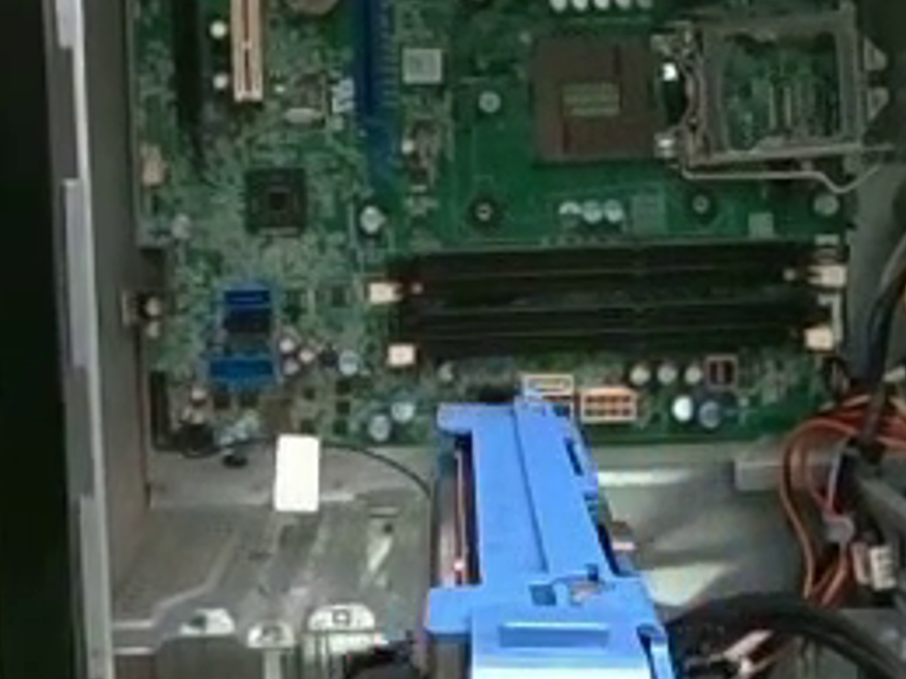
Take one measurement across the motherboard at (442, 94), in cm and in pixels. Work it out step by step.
Actual size ≈ 24.6 cm
Edge pixels: (135, 101), (866, 85)
Size in pixels = √((866 - 135)² + (101 - 85)²) = 731 px
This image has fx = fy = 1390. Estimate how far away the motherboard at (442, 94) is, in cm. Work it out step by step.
Depth = focal length · actual size / size in pixels = 1390 · 24.6 / 731 = 46.8 cm
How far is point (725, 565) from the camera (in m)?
0.49
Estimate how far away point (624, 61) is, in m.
0.47
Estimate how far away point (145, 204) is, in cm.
48.0
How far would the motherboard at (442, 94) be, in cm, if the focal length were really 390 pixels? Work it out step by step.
Depth = focal length · actual size / size in pixels = 390 · 24.6 / 731 = 13.1 cm
